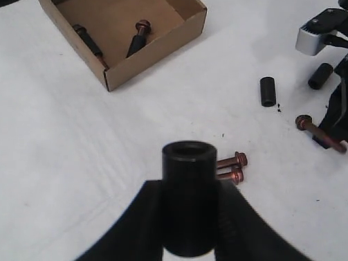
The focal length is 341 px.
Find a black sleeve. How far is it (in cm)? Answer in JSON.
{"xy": [190, 193], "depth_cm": 10.3}
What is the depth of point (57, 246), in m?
0.33
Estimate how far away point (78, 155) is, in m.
0.36
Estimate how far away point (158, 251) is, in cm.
10.3
